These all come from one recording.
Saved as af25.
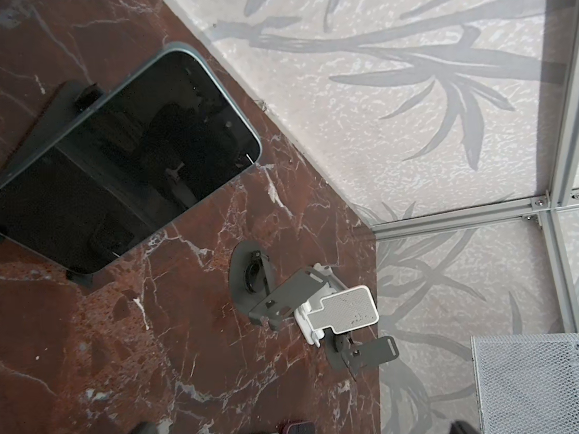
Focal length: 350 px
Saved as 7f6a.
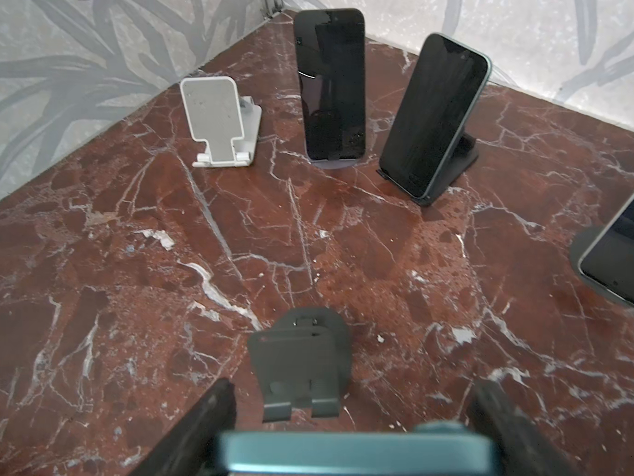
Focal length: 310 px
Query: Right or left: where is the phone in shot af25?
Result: left
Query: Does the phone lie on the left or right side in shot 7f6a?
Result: right
